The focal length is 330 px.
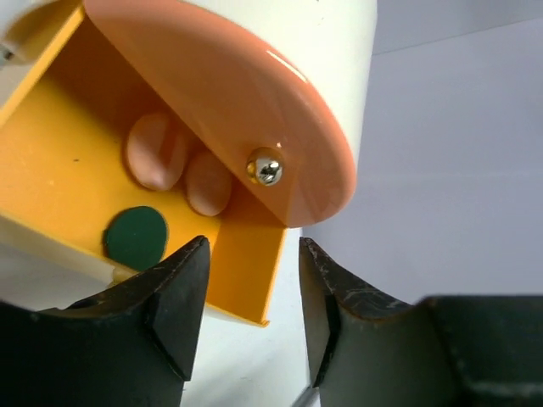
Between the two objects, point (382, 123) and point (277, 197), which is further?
point (382, 123)

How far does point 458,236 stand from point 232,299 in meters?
0.51

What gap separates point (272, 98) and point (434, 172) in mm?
562

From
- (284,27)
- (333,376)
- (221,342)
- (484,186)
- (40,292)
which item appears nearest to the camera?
(333,376)

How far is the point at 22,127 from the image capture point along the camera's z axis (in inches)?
7.25

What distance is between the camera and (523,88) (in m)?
0.54

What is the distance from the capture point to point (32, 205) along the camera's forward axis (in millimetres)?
189

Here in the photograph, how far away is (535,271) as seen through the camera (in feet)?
1.82

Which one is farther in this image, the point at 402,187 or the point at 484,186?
the point at 402,187

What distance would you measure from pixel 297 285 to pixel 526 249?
1.354 ft

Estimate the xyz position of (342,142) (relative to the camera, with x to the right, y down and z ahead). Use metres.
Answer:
(0.042, -0.035, 0.180)

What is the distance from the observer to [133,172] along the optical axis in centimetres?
23.9

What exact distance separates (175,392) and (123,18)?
0.14 meters

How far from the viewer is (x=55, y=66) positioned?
0.20 metres

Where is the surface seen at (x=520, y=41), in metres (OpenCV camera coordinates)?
(0.417, -0.269, 0.538)

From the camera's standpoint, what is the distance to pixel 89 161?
0.712ft

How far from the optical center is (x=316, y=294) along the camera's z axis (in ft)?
0.31
